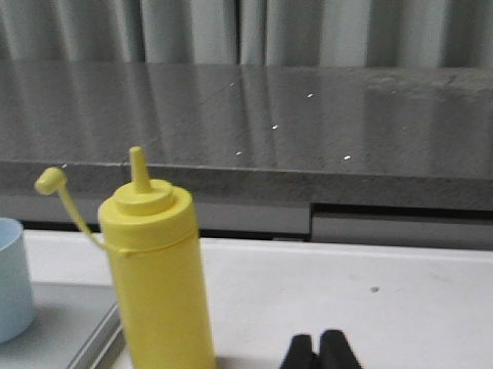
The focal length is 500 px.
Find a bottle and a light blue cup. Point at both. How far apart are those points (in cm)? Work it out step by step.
Bottle: pixel (148, 222), depth: about 31.9 cm
Light blue cup: pixel (14, 312), depth: about 40.5 cm
Gap in the image plane: about 15.1 cm
Depth gap = 40.5 - 31.9 = 8.6 cm
Distance = sqrt(gap in the image plane^2 + depth gap^2) = sqrt(15.1^2 + 8.6^2) = 17.4 cm
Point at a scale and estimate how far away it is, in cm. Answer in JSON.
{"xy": [41, 368], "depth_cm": 38.7}
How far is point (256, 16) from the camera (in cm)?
108.0
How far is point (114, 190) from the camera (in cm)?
61.4
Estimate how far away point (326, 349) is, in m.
0.103
